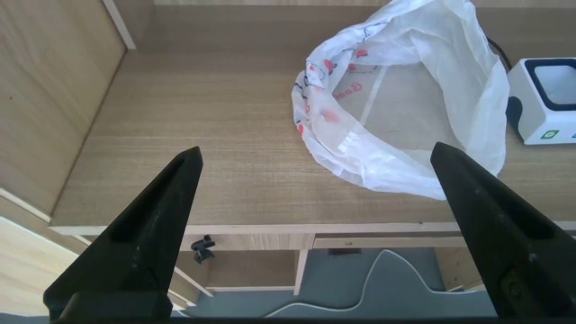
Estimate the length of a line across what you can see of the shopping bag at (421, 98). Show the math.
True size ~ 25.5 cm
Endpoints: (311, 153), (500, 60)
Size in pixels = sqrt((500 - 311)**2 + (153 - 60)**2) = 211 px
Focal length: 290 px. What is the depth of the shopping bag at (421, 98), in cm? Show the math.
Distance from the camera = focal length * true size / size in pixels = 290 * 25.5 / 211 = 35.0 cm
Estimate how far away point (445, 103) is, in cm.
42.9
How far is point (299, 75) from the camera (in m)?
0.43
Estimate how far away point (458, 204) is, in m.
0.11
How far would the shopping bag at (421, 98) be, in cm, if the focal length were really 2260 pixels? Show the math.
Distance from the camera = focal length * true size / size in pixels = 2260 * 25.5 / 211 = 273.1 cm
